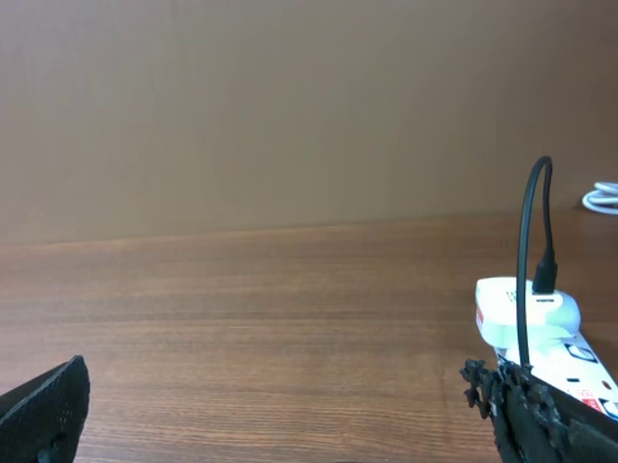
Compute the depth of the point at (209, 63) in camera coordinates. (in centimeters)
55.7 cm
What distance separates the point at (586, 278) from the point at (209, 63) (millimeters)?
517 mm
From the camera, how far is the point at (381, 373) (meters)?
0.351 m
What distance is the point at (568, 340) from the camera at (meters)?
0.327 m
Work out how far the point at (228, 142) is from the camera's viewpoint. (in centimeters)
60.3 cm
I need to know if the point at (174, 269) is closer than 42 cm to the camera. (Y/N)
N
